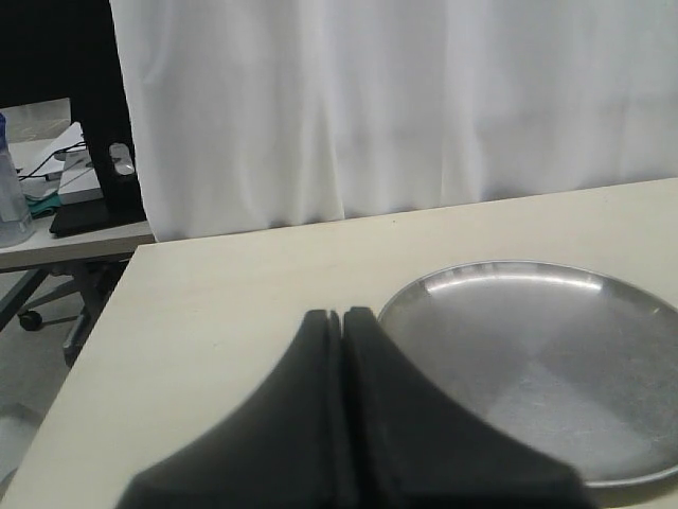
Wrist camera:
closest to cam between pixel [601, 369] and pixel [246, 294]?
pixel [601, 369]
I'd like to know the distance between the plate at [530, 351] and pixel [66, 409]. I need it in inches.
14.6
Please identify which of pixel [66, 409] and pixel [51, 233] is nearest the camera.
pixel [66, 409]
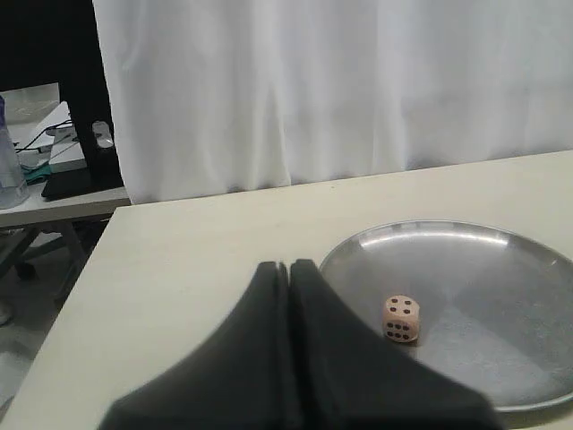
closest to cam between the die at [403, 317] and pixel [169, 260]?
die at [403, 317]
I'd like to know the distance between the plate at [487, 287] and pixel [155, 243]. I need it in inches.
15.5
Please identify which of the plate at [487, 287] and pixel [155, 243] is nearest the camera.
plate at [487, 287]
